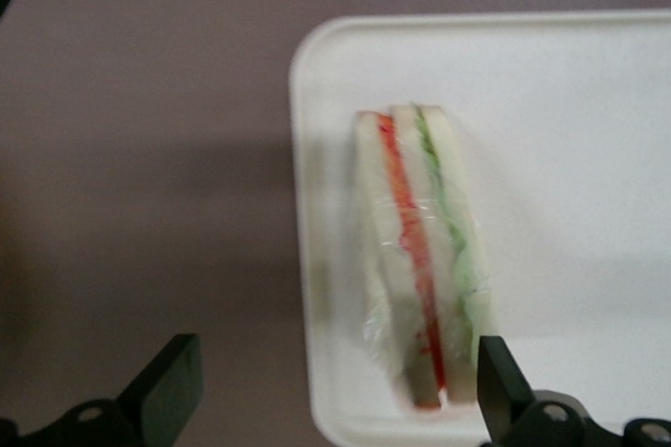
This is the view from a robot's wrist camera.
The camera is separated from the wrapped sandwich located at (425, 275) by 16.7 centimetres.
